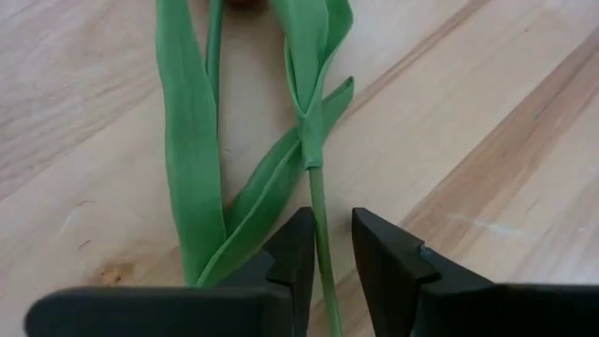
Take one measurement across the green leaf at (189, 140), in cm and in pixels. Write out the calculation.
True span: about 1.5 cm
Edges: (166, 143), (217, 138)
Span in the image = sqrt((217 - 166)^2 + (143 - 138)^2) = 51 px
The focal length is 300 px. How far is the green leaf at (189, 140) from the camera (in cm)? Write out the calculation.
Distance from the camera = focal length * true span / span in the image = 300 * 1.5 / 51 = 8.8 cm
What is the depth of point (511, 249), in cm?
12.2
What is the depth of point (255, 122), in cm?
10.9
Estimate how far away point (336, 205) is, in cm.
11.2
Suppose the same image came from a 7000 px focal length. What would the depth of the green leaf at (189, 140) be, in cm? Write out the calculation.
Distance from the camera = focal length * true span / span in the image = 7000 * 1.5 / 51 = 205.9 cm
